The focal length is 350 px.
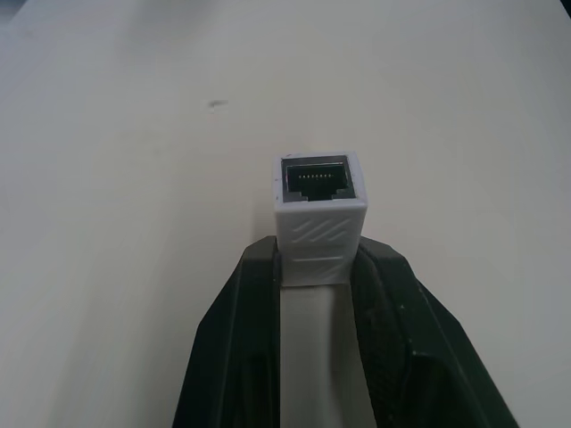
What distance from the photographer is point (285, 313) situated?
0.309 ft

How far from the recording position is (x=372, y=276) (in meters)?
0.073

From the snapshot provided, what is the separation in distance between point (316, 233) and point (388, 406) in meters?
0.038

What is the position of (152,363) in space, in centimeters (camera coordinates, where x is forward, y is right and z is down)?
(9.1, -3.5, 3.9)

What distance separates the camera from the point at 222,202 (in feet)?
0.383

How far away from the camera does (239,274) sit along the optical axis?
7.5cm

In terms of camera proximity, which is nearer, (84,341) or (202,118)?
(84,341)

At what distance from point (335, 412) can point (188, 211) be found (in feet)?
0.239

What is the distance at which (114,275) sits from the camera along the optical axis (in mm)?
104

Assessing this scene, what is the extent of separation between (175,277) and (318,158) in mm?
55

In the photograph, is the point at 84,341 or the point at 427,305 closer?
the point at 427,305

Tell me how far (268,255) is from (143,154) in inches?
2.95

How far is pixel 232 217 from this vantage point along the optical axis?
0.114m

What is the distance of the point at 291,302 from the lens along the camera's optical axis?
95mm

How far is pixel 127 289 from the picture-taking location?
102 mm

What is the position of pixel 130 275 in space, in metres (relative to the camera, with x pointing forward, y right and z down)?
(0.104, -0.046, 0.018)

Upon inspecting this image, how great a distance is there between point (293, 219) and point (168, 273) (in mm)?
48

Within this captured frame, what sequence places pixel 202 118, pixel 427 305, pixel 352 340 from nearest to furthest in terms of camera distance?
1. pixel 427 305
2. pixel 352 340
3. pixel 202 118

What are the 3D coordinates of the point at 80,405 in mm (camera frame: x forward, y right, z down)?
(87, -51, 47)

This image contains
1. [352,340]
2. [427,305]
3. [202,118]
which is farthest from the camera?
[202,118]

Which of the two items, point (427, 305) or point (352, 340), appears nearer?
point (427, 305)

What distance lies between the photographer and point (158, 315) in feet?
0.321
